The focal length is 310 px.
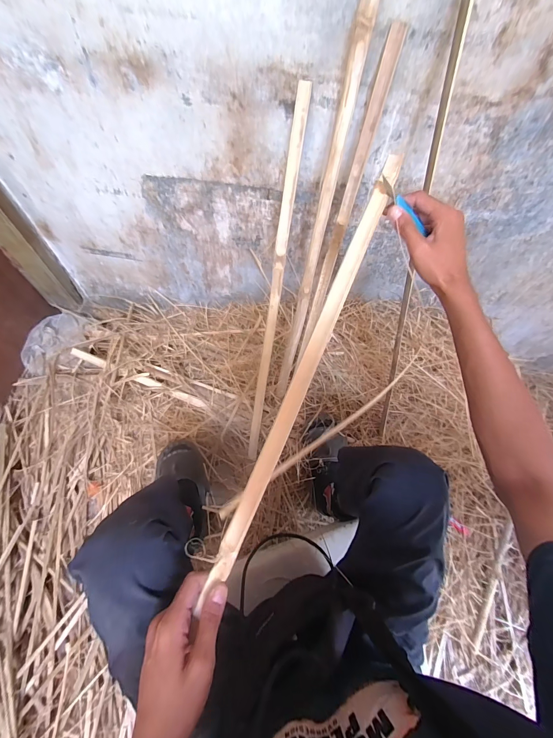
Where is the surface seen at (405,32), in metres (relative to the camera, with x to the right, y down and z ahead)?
(0.196, -0.510, 0.464)

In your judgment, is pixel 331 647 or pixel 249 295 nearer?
pixel 331 647

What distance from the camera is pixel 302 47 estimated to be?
1.644 ft

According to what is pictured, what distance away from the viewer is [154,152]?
67.8 centimetres

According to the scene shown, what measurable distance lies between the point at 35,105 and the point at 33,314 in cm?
64.9

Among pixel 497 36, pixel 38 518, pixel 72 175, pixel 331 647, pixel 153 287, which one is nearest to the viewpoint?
pixel 331 647

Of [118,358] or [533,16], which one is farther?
[118,358]

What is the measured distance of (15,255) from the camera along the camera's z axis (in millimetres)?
921

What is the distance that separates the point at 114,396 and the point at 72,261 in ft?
1.587

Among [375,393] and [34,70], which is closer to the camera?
[34,70]

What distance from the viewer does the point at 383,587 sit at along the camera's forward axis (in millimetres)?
447

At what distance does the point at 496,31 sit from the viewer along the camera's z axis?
456mm

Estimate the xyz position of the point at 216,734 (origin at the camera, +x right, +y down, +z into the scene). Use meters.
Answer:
(-0.076, 0.461, 0.386)

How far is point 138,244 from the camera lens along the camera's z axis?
2.990 ft

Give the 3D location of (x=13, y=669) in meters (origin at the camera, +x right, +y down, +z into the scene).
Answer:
(-0.583, 0.664, 0.676)

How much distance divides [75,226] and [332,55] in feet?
2.554

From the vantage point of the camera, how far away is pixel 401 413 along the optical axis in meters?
0.902

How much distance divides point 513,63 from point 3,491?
4.668 ft

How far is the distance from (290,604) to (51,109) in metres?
1.034

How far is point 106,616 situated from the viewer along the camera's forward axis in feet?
1.110

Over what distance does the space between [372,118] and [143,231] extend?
0.637 metres

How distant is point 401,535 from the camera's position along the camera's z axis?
16.99 inches

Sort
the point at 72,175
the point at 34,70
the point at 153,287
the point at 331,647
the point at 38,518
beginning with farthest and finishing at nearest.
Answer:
the point at 153,287, the point at 38,518, the point at 72,175, the point at 34,70, the point at 331,647
